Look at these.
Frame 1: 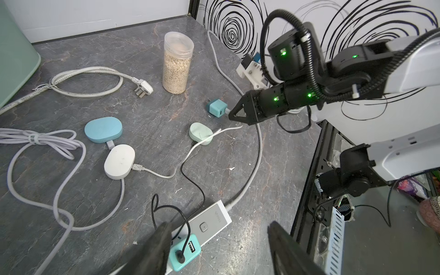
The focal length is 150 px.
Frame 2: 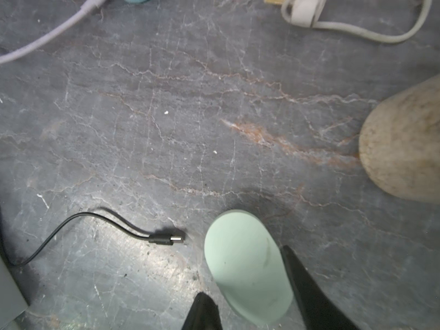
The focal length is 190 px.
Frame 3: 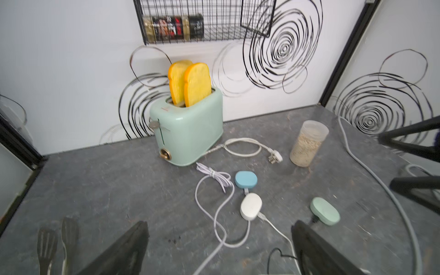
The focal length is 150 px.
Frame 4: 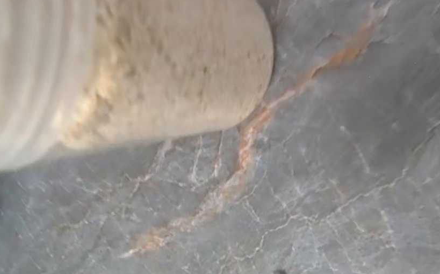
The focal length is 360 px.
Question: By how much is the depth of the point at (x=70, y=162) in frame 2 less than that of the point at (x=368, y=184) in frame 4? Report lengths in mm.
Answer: 37

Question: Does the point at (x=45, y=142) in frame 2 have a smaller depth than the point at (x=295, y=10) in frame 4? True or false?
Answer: True

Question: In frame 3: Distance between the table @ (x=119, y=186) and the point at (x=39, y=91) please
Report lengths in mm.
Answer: 337

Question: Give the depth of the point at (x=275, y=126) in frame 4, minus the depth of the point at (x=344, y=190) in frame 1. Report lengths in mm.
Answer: -195

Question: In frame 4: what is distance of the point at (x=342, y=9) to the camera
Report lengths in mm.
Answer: 169

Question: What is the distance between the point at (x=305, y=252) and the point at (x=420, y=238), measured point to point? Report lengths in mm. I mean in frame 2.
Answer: 103

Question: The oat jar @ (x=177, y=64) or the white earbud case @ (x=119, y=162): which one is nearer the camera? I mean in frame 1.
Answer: white earbud case

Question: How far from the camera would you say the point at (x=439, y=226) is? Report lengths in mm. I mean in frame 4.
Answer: 146

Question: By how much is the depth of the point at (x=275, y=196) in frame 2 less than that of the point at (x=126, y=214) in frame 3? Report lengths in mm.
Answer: 216

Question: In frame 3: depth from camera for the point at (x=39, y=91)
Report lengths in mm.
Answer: 429

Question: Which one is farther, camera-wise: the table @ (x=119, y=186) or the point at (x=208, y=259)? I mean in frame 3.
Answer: table @ (x=119, y=186)

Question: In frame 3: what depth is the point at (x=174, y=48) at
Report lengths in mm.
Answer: 474

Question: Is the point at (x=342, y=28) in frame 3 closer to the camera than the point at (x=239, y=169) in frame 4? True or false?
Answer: False

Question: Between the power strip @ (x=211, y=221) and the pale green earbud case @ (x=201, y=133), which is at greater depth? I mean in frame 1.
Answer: pale green earbud case

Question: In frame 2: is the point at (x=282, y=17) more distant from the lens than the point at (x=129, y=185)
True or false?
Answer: True

